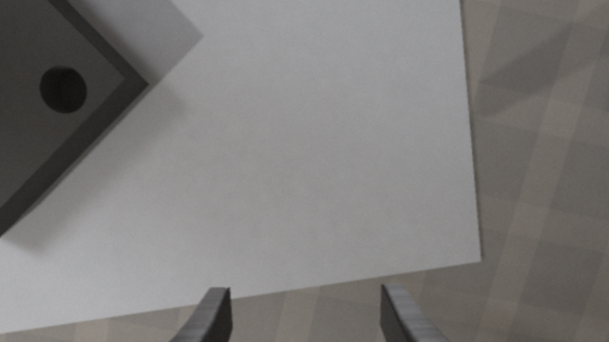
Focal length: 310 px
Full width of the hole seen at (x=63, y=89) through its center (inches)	0.8 inches
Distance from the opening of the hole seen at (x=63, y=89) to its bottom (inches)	0.5 inches
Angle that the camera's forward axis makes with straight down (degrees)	9 degrees
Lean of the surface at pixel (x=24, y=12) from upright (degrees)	90 degrees
